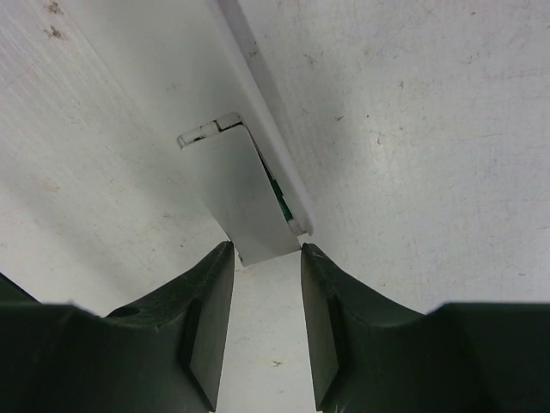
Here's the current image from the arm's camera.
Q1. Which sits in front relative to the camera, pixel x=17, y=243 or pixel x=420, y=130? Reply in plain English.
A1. Looks like pixel x=420, y=130.

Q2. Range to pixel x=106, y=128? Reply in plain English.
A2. Looks like 0.13 m.

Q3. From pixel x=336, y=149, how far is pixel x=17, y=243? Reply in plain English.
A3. About 0.17 m.

